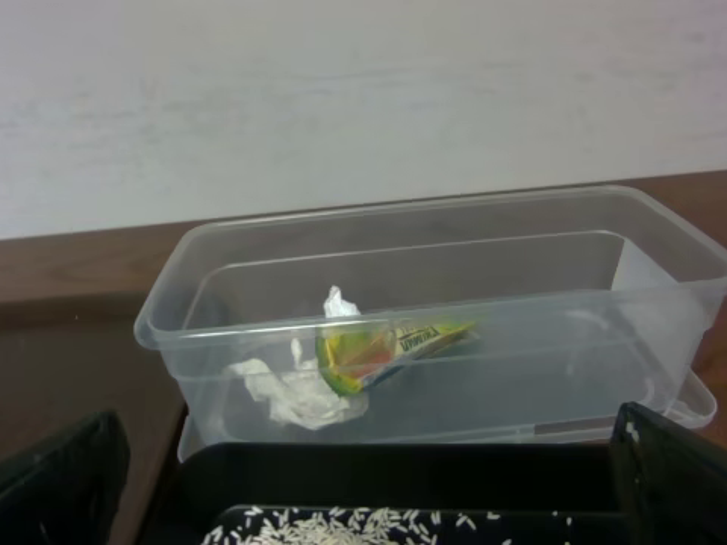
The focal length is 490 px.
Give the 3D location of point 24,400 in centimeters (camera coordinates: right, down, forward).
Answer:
(-25.2, 9.5, 36.0)

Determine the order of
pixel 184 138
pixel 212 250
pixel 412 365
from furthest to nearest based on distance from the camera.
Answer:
pixel 184 138 > pixel 212 250 > pixel 412 365

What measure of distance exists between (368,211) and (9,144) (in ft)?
1.588

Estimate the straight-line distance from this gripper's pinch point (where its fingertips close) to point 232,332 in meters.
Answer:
0.165

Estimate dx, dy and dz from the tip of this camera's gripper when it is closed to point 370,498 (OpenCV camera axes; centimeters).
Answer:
(0.5, 8.8, 17.0)

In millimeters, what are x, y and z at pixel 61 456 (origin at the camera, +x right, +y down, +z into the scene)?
(-49, 30, 78)

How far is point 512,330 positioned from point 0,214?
2.136 ft

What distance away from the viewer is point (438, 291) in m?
0.389

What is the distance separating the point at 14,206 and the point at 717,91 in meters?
0.864

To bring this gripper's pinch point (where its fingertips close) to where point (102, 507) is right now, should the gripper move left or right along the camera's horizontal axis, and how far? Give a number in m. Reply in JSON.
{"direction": "left", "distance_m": 0.047}

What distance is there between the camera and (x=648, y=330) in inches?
10.50

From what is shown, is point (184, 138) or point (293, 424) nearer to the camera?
point (293, 424)

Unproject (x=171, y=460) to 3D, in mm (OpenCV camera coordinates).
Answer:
(-117, 115, 298)

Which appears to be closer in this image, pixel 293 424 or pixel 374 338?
pixel 374 338

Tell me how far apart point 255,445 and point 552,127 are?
507 millimetres

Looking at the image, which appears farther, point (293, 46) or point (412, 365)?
point (293, 46)

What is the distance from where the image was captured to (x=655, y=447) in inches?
3.16

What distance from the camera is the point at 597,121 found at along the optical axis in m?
0.584

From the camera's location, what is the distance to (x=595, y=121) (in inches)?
22.97

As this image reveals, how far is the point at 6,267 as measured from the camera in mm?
560

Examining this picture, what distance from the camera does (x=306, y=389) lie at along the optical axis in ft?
0.909

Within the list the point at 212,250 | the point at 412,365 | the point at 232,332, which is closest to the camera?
the point at 232,332

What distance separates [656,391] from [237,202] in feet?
1.617

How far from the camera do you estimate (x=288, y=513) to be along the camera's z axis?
0.873ft

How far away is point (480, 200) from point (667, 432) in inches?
11.37

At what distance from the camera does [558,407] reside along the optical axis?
29.4 cm

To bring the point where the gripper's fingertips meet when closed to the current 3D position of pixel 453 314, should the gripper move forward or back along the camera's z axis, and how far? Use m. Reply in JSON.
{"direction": "forward", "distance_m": 0.155}
